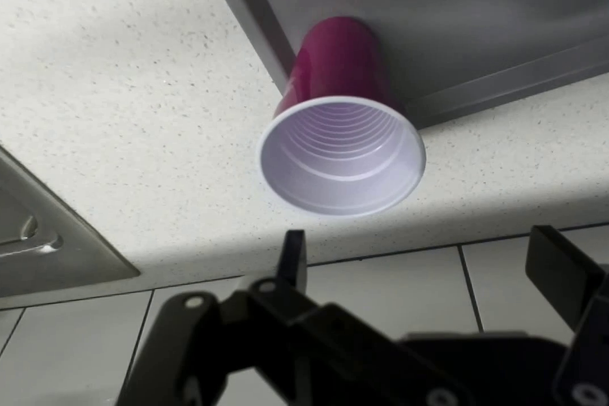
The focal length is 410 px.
Q1. Give your best guess for how wide the mauve cup is. [centimetres]
A1. 7.8

Q2. Estimate the true distance between the gray tray @ 480,52 and the mauve cup @ 342,154. [centimetres]
A2. 13.5

Q3. depth of the gray tray
[centimetres]
A3. 31.1

